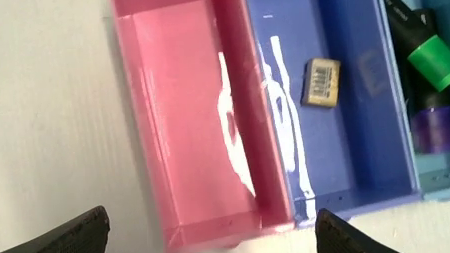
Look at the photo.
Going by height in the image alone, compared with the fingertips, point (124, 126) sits higher.
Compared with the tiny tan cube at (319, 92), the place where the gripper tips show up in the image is lower.
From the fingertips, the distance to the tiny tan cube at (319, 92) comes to 162 mm.
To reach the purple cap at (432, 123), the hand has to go right.
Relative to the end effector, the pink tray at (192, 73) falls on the left.
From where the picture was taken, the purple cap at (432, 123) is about 278 mm away.
